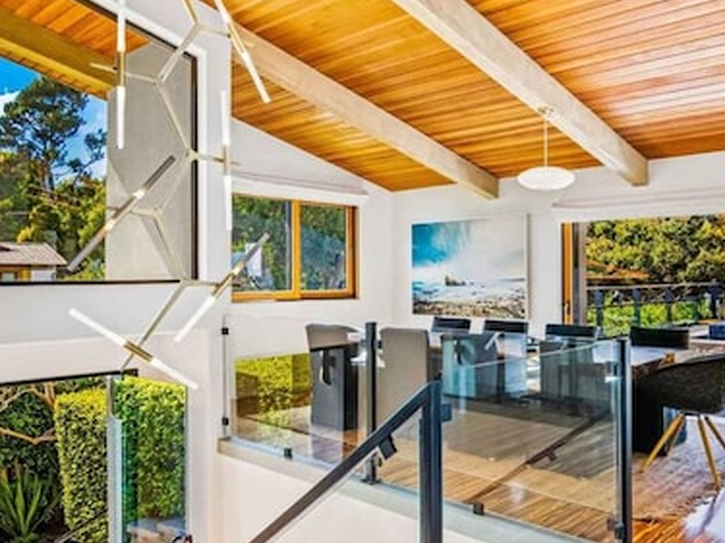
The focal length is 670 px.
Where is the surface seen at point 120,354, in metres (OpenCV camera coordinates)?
(-1.83, 0.64, 5.35)

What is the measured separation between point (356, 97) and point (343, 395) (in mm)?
3061

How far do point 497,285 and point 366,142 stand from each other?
87.3 inches

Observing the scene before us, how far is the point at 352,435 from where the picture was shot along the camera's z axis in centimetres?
433

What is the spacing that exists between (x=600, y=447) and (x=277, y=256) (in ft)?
17.3

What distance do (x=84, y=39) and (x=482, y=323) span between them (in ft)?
13.5

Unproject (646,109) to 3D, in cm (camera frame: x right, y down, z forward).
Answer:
(238, -136, 548)

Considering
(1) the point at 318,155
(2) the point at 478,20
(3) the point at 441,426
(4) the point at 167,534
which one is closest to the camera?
(3) the point at 441,426

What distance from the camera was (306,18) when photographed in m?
5.23

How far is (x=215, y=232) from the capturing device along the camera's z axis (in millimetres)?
5307

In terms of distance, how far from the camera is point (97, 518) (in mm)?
5772

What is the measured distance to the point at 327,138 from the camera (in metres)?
7.57

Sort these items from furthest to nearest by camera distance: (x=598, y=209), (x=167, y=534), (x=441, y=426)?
1. (x=598, y=209)
2. (x=167, y=534)
3. (x=441, y=426)

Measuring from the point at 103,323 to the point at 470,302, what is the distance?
449 cm

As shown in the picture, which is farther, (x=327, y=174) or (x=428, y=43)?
(x=327, y=174)

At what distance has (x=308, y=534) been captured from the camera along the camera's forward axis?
3.25 meters

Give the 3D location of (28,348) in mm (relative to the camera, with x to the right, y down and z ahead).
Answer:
(-2298, 544, 4903)

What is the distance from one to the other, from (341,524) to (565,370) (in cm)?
132

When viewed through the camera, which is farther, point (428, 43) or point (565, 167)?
point (565, 167)

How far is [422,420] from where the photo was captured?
198 cm

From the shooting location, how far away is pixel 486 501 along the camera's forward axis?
10.1 feet

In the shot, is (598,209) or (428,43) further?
(598,209)

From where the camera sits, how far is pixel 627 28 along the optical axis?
4436mm
